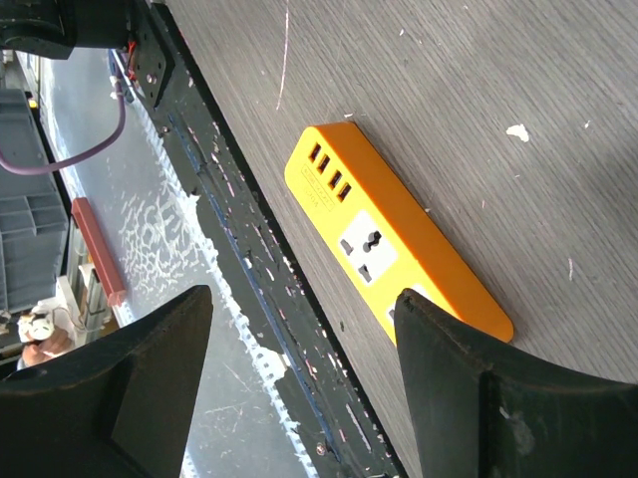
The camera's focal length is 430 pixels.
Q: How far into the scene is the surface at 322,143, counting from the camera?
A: About 9.7 inches
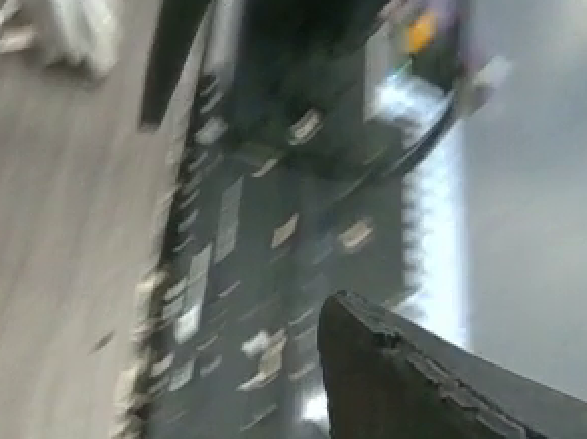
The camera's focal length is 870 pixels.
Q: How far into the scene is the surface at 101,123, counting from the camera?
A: About 14.7 inches
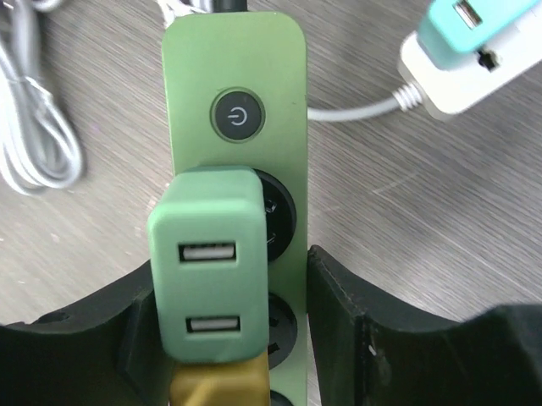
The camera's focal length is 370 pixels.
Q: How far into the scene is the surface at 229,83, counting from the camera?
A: About 4.5 inches
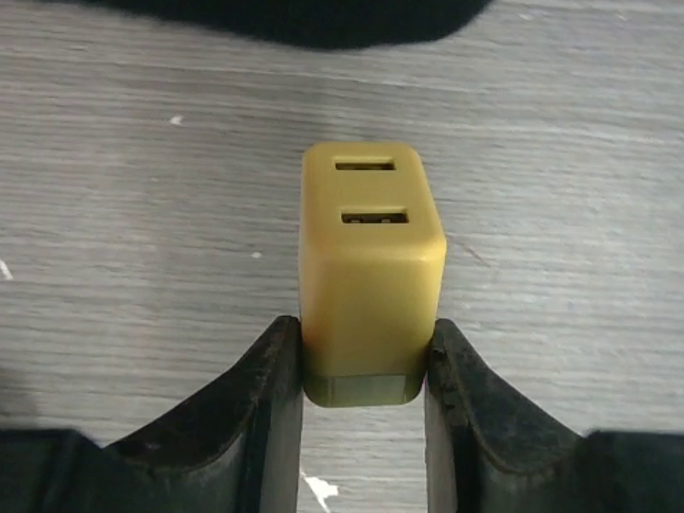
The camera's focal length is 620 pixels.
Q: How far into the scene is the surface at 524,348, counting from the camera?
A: About 7.8 inches
